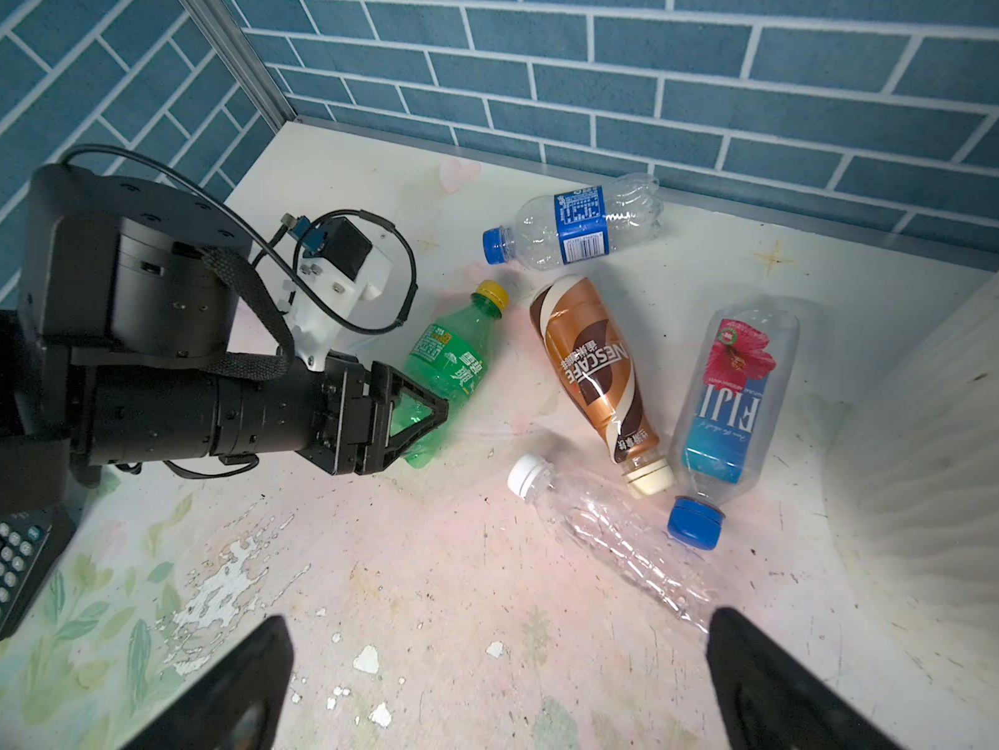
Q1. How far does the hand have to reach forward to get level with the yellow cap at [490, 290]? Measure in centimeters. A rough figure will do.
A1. 31 cm.

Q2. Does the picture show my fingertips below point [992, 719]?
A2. No.

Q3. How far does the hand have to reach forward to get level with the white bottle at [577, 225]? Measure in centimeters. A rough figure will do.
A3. 32 cm.

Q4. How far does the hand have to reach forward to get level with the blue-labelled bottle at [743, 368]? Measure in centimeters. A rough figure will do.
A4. 20 cm.

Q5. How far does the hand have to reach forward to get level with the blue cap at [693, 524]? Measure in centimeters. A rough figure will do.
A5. 14 cm.

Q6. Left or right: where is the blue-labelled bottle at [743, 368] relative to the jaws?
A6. Right.

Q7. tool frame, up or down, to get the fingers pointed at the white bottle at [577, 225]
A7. Up.

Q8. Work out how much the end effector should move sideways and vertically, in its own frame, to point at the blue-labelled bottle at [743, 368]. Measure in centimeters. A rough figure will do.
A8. Right: 17 cm, then down: 3 cm.

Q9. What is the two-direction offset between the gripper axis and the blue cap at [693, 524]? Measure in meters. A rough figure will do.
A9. Right: 0.13 m, then down: 0.10 m.

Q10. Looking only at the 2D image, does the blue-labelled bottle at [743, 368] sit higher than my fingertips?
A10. Yes.

